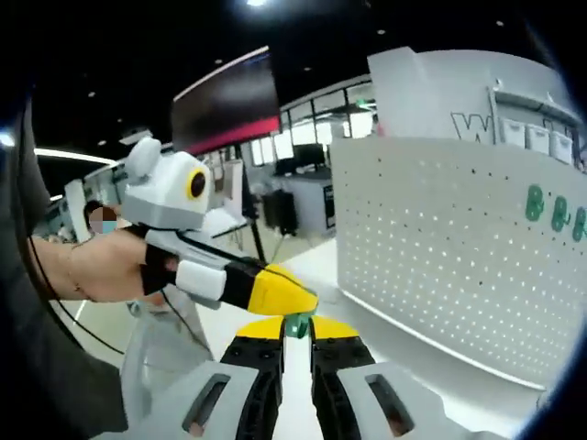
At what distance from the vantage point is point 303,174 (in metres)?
2.72

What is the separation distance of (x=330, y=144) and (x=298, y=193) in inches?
88.65

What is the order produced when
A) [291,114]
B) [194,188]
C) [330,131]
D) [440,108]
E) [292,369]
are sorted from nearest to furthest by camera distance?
1. [194,188]
2. [292,369]
3. [440,108]
4. [330,131]
5. [291,114]

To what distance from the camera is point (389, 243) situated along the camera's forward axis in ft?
1.05

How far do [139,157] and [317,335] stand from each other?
0.17 metres

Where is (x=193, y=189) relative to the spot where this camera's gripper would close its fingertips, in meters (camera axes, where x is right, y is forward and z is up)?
(-0.095, 0.013, 0.086)

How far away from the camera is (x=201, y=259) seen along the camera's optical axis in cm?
10.1

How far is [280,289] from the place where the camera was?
11.2cm

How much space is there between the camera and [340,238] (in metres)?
0.43

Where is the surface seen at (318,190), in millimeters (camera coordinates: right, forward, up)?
(264, 2323, 446)

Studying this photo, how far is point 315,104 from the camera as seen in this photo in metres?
3.92

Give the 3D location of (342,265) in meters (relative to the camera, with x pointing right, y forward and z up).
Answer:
(0.109, 0.452, -0.092)

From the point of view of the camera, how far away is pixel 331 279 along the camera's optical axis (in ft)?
1.78

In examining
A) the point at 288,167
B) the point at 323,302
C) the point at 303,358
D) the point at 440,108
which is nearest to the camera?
the point at 303,358

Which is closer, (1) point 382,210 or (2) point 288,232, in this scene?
(1) point 382,210

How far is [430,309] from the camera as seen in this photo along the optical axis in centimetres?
27.1

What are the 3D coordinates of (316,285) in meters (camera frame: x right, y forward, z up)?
(0.056, 0.527, -0.165)

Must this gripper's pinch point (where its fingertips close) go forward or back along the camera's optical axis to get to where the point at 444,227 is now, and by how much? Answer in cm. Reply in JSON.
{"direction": "forward", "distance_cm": 9.7}

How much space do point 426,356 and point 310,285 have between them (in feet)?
1.18

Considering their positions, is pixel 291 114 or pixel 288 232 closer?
pixel 288 232

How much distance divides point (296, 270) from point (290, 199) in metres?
2.12

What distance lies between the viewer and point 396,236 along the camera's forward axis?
0.30 meters

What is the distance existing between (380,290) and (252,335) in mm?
364

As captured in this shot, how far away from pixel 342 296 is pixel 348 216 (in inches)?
8.62

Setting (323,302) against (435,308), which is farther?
(323,302)

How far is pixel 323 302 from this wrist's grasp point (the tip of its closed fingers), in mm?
366

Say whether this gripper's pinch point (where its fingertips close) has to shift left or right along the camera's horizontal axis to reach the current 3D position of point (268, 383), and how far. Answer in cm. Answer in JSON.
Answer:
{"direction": "left", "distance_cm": 2.1}
